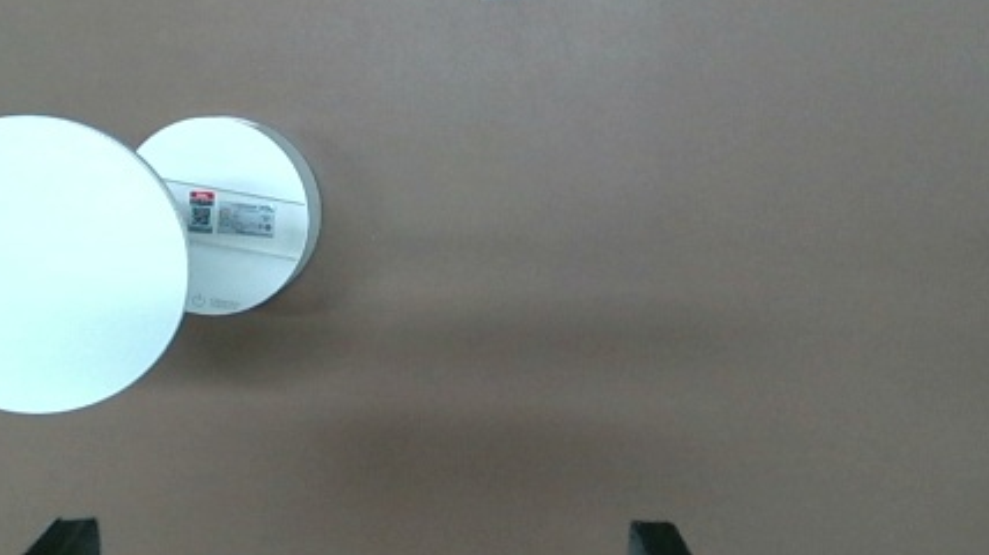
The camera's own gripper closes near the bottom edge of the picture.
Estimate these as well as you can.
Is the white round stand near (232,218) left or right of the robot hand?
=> The white round stand near (232,218)? left.
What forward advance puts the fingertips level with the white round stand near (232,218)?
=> 37.1 centimeters along the approach axis.
